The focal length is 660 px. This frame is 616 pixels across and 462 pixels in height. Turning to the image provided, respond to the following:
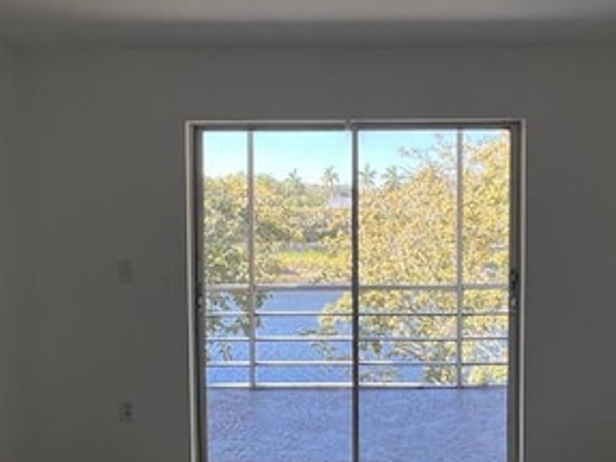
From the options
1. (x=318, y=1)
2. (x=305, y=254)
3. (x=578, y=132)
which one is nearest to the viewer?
(x=318, y=1)

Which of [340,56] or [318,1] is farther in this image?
[340,56]

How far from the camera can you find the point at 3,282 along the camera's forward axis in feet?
10.9

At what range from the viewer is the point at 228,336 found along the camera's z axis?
4.21 m

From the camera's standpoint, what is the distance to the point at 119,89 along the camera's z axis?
3397 millimetres

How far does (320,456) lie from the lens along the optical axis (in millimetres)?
3782

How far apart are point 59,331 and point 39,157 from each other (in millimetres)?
904

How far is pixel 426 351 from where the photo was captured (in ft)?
13.2

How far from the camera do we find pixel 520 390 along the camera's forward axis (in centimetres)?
339

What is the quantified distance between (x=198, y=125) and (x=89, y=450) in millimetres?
1783

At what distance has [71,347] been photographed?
11.4ft

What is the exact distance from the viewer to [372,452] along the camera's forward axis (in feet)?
12.4

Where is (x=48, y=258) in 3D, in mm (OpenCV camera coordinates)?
(-1335, 140, 3479)

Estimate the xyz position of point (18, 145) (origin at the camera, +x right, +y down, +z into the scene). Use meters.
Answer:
(-1.48, -0.44, 3.45)

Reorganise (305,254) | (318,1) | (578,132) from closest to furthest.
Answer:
(318,1)
(578,132)
(305,254)

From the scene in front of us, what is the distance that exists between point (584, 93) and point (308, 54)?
55.7 inches

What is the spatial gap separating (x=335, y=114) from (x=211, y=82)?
65 centimetres

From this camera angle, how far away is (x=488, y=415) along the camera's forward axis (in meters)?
4.19

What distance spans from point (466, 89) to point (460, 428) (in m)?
2.09

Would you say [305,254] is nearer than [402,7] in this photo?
No

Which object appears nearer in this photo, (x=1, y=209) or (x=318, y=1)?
(x=318, y=1)

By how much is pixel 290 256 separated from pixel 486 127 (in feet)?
4.41

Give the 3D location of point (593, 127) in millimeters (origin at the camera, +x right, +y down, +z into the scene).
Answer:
(1451, -524, 3249)
